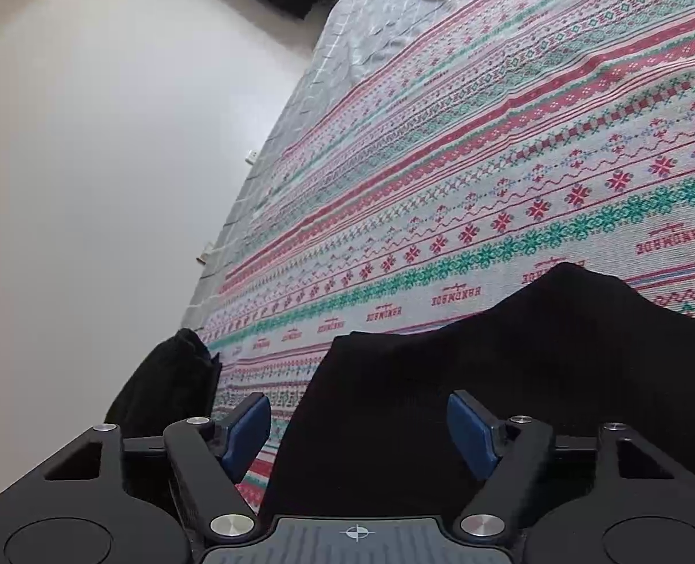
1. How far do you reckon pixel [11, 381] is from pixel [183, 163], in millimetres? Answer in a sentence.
The distance of pixel [11, 381] from pixel [183, 163] is about 1052 mm.
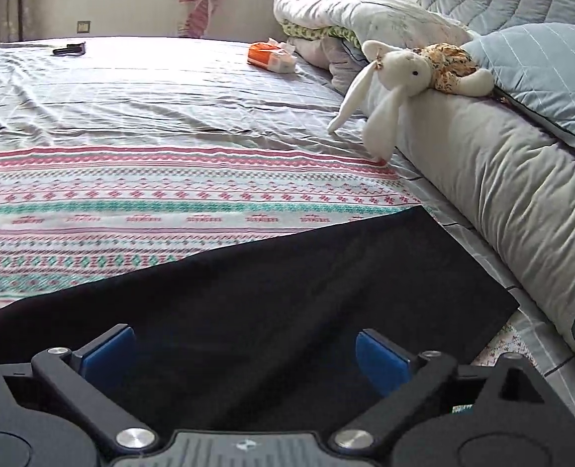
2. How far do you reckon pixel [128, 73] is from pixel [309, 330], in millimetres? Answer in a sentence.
The distance of pixel [128, 73] from pixel [309, 330] is about 749 mm.
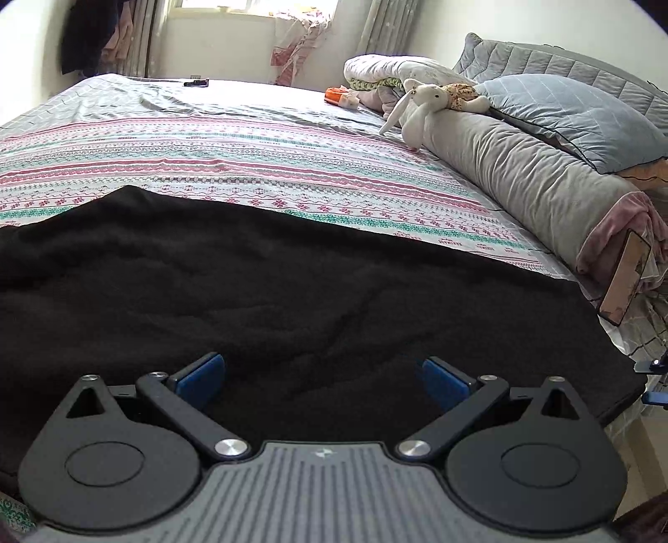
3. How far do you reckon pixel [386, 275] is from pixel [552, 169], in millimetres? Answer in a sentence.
The distance of pixel [386, 275] from pixel [552, 169] is about 464 mm.
